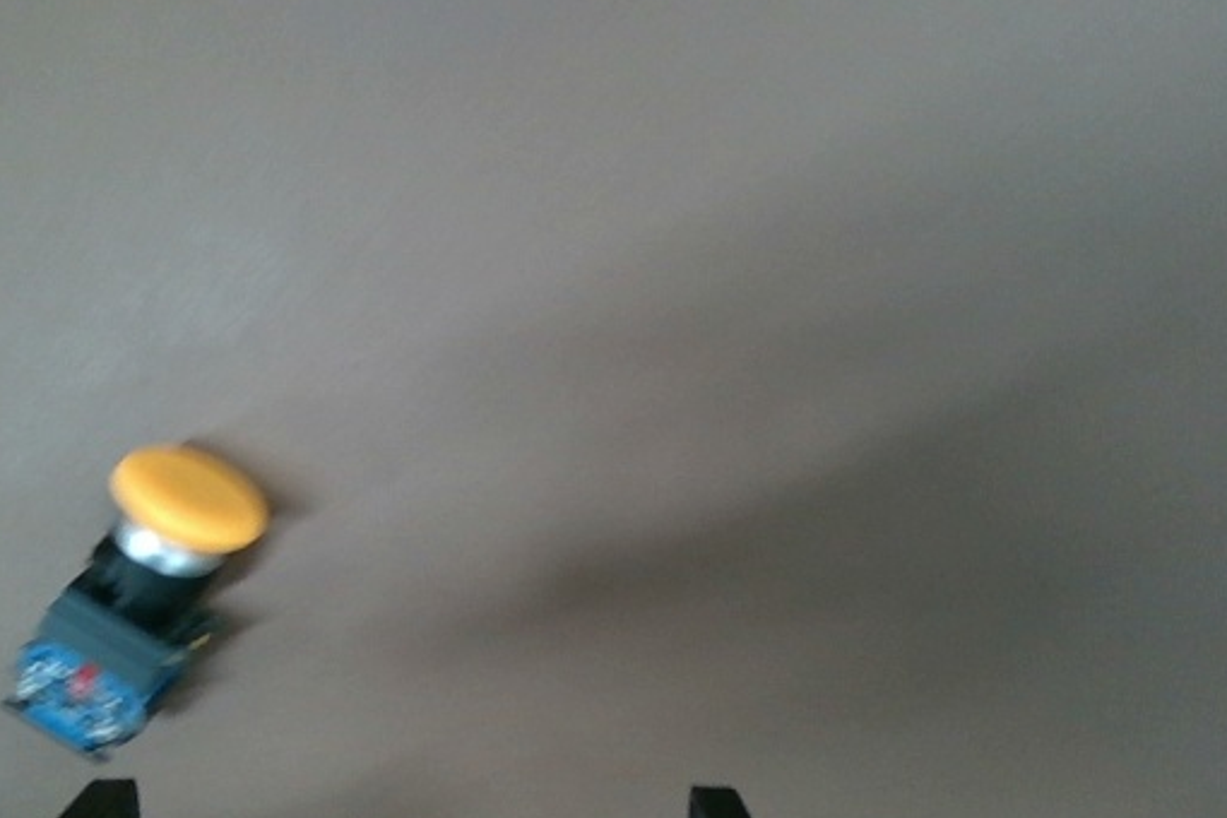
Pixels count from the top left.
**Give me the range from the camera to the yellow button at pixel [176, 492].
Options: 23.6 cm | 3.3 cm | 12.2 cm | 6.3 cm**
23.6 cm

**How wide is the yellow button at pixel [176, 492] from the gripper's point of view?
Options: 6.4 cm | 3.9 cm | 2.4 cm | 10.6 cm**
3.9 cm

